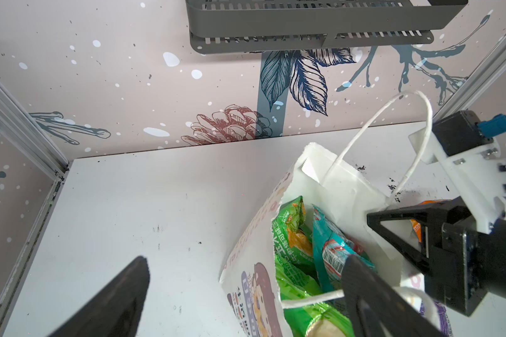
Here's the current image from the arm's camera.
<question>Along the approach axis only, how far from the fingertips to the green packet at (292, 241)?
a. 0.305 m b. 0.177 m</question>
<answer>b.</answer>
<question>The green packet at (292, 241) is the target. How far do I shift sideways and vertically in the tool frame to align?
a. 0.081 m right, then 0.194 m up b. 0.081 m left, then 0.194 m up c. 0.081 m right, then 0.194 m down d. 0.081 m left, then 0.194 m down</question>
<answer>c.</answer>
